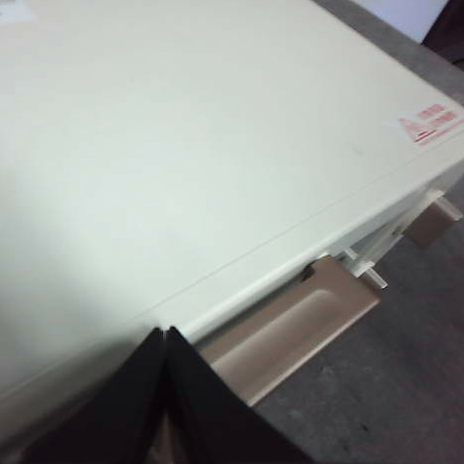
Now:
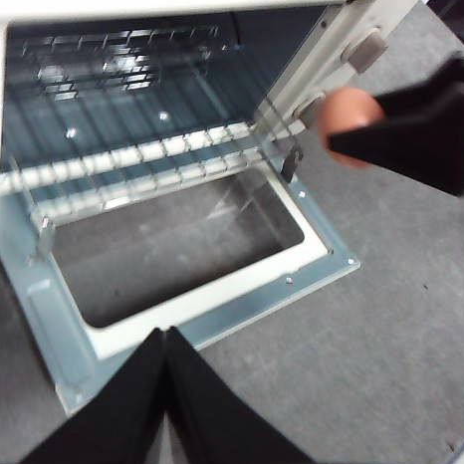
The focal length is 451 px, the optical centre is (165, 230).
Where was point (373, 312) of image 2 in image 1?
out of view
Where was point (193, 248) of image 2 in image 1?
out of view
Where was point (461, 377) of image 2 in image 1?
out of view
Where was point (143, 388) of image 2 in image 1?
on the gripper
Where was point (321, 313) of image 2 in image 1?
out of view
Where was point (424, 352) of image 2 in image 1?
out of view
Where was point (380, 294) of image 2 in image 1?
out of view
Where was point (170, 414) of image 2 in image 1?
on the gripper
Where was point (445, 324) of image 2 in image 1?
out of view
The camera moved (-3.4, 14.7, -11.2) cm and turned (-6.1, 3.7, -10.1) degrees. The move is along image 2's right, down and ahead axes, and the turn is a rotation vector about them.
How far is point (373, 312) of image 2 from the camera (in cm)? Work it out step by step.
Match in image 1: out of view, so can't triangulate
Depth: about 45.5 cm
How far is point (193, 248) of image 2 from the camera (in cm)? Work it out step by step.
Match in image 1: out of view, so can't triangulate
Depth: about 41.8 cm
